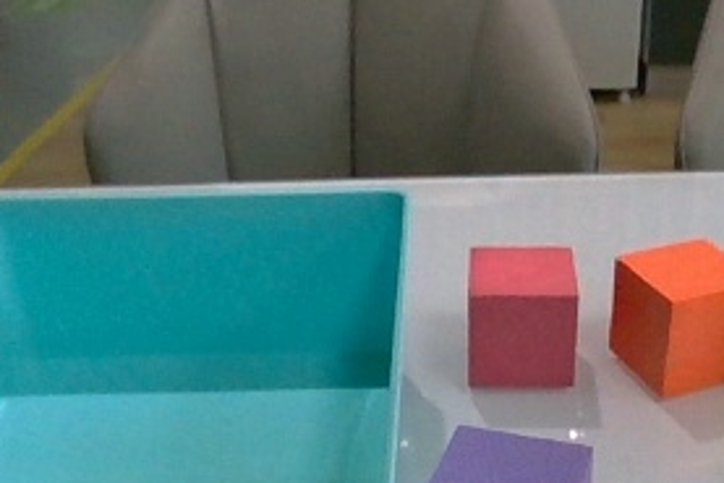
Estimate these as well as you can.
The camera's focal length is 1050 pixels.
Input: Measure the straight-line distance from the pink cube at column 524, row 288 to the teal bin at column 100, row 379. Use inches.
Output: 9.6
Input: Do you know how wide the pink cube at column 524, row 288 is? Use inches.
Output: 2.2
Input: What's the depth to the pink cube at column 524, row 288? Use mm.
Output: 553
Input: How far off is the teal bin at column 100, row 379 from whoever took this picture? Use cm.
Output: 58.9
